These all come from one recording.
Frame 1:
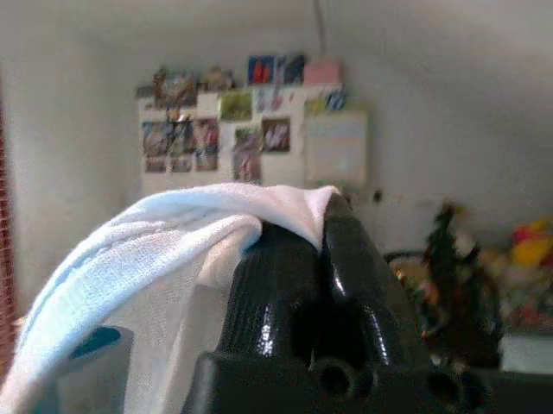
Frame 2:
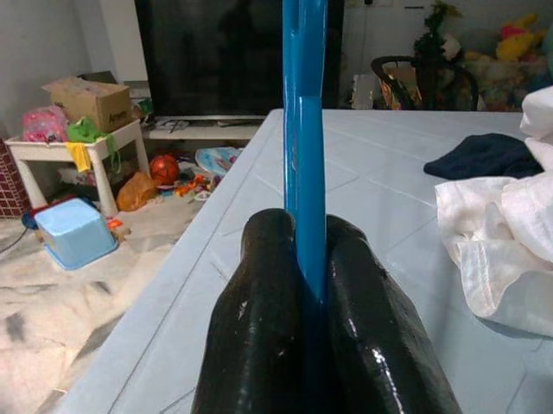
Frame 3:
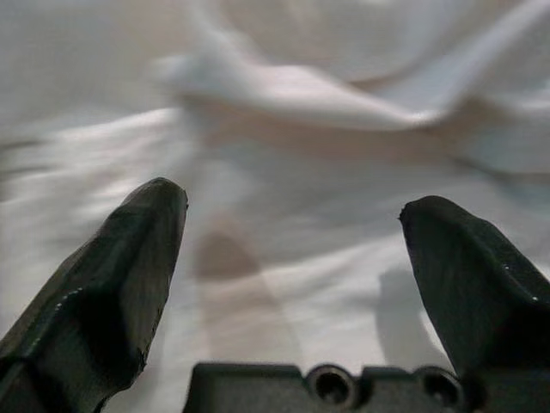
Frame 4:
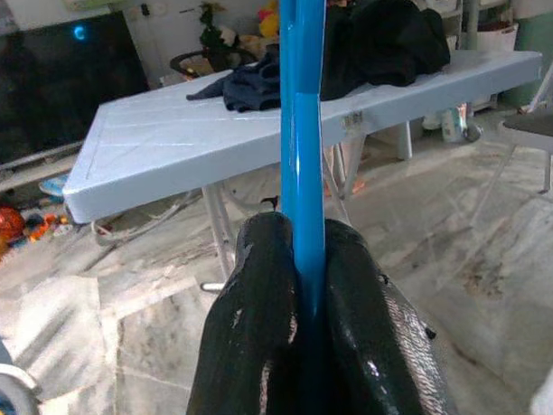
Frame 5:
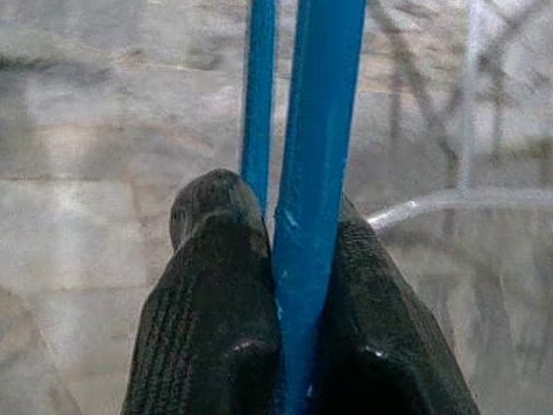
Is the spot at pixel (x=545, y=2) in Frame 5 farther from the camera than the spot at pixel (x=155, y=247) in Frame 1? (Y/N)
Y.
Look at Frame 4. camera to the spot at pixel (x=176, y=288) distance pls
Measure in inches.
52.9 in.
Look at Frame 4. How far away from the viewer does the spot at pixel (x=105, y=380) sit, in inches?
41.4 in.
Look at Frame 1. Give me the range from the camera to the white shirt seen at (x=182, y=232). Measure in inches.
3.0 in.
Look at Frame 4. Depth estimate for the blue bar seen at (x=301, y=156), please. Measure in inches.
3.2 in.
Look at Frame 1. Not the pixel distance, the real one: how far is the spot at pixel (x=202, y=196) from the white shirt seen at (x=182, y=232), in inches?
0.4 in.
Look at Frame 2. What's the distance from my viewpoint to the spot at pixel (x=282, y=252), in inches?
2.8 in.
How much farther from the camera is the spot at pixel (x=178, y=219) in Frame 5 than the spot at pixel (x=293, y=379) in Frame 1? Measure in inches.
1.3 in.
